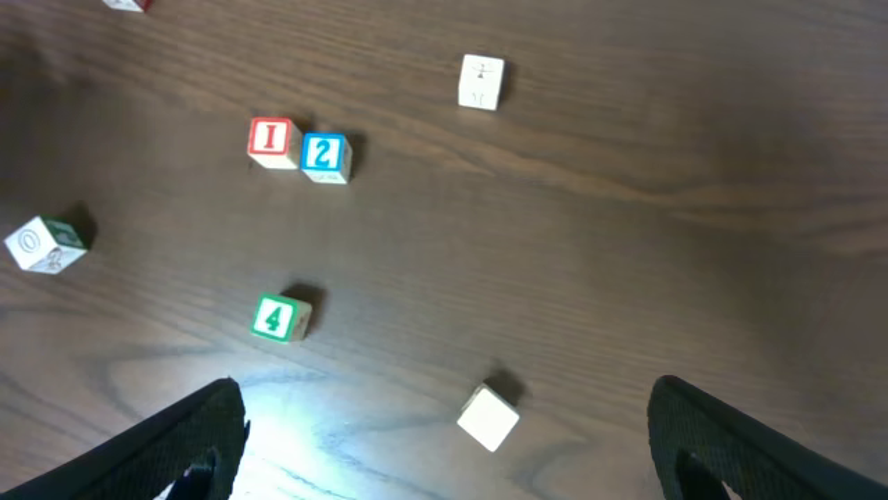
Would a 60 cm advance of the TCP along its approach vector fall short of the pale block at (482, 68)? no
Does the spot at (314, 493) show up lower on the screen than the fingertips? yes
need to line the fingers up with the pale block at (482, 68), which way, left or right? right
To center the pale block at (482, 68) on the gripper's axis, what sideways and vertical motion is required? right: 3.0 cm, up: 5.3 cm
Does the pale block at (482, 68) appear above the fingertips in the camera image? yes
